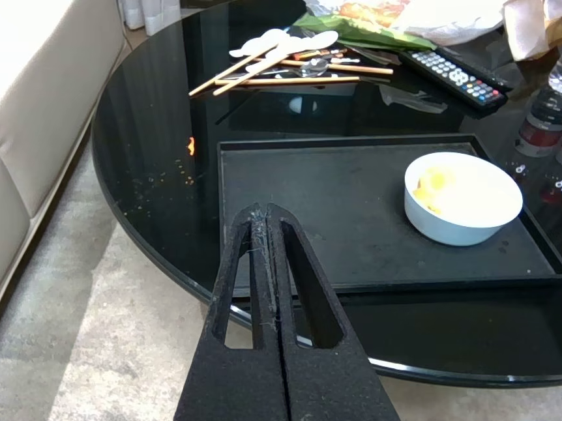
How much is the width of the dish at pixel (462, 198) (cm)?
That'd be about 12.4 centimetres.
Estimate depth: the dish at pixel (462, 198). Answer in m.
It's roughly 0.512 metres from the lens.
